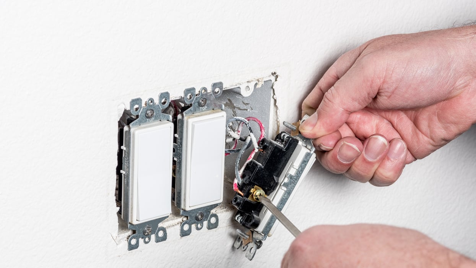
nearer the camera, pixel (354, 213) or the screwdriver metal shaft: the screwdriver metal shaft
pixel (229, 163) camera depth: 55.9 cm
3D dist pixel (463, 75) to the screwdriver metal shaft at (279, 215): 17.6 cm
pixel (463, 75) or pixel (93, 30) nearer camera: pixel (93, 30)
